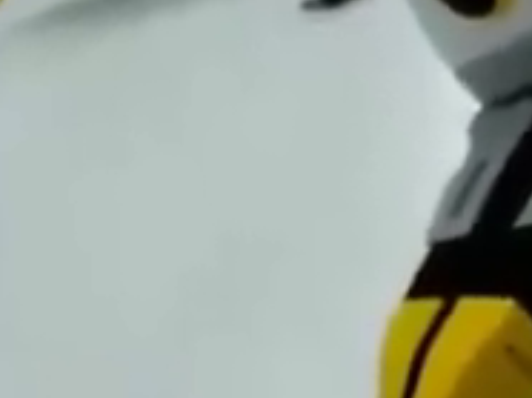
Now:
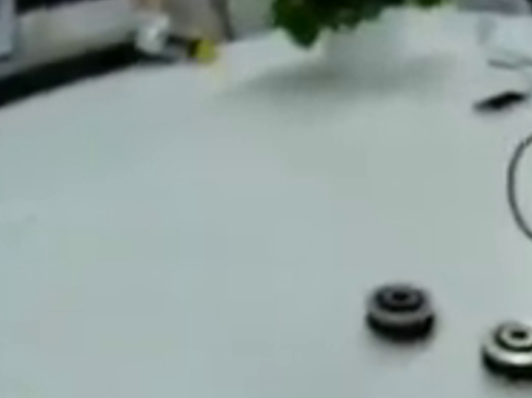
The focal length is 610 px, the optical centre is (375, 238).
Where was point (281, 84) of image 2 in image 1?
[68, 15]
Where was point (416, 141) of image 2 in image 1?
[217, 65]
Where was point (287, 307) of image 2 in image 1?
out of view
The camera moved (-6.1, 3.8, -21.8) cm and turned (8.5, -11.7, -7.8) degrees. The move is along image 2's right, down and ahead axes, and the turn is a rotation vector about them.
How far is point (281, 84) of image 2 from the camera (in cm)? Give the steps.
In image 1: (68, 15)
Lens distortion: too large to triangulate
Depth ≈ 102.2 cm
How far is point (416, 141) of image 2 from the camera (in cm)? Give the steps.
In image 1: (217, 65)
Lens distortion: too large to triangulate
Depth ≈ 71.3 cm
